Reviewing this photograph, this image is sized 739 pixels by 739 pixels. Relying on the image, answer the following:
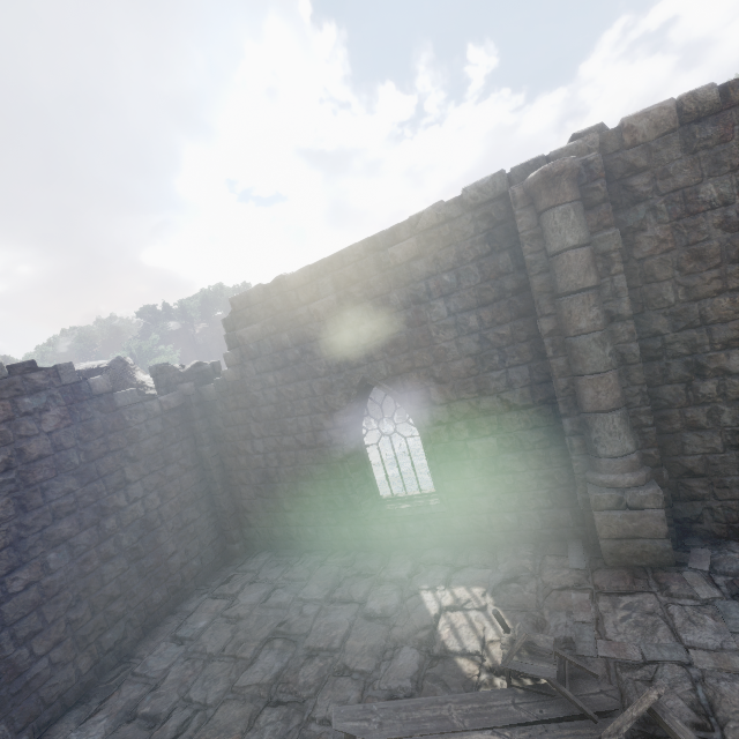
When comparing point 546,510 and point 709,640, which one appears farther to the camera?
point 546,510

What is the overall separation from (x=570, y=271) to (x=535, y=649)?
17.2 ft

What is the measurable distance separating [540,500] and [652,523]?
180 cm

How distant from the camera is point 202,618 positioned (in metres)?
8.23

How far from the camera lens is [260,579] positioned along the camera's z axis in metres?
9.09

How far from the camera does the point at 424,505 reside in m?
8.23

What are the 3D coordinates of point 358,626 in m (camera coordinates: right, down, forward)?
(-0.20, 4.75, 6.83)

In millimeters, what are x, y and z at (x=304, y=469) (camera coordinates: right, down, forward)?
(-1637, 2507, 9273)

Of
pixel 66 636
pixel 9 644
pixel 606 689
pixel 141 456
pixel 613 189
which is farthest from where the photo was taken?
pixel 141 456

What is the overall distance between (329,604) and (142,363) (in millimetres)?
61806

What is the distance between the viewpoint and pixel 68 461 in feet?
24.8

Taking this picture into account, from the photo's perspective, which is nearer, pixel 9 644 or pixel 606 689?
pixel 606 689

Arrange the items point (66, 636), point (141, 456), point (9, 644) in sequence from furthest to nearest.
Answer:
point (141, 456) → point (66, 636) → point (9, 644)

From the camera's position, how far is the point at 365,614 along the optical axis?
23.1 feet

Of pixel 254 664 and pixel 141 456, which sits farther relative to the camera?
pixel 141 456

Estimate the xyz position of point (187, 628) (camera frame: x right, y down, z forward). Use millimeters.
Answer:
(-3953, 5634, 8031)

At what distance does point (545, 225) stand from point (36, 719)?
11895mm

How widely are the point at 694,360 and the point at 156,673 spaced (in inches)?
433

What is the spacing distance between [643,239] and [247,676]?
32.1 ft

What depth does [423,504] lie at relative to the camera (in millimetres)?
8289

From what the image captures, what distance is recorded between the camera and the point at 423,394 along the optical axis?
7652mm

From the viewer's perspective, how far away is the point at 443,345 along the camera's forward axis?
727cm

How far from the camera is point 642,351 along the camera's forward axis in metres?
6.08
